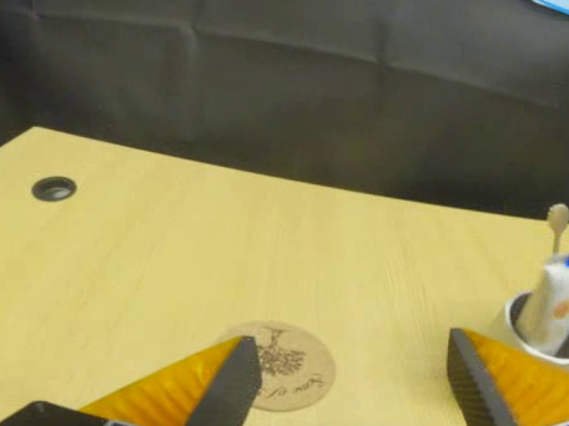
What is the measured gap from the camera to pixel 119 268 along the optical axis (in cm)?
38.9

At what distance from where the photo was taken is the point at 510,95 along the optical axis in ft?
2.07

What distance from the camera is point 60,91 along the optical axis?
0.71 meters

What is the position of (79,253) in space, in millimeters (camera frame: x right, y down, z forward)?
(-223, 56, 393)

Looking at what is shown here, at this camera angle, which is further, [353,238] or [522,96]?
[522,96]

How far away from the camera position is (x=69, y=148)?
570 millimetres

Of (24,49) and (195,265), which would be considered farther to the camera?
(24,49)

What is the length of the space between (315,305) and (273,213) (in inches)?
6.87

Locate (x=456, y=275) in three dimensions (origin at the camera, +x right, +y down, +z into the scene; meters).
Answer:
(0.208, 0.095, 0.459)

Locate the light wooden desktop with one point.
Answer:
(107,263)

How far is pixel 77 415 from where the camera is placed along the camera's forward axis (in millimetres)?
83

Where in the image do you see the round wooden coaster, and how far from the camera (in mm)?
(292, 366), 324 mm

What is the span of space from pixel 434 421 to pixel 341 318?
150mm

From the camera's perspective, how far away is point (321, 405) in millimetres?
290

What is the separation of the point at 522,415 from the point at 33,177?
59.0cm

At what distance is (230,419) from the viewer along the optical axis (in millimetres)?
116

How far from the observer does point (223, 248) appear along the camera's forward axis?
0.45 m

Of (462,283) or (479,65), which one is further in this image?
(479,65)

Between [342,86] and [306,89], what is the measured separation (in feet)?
0.21
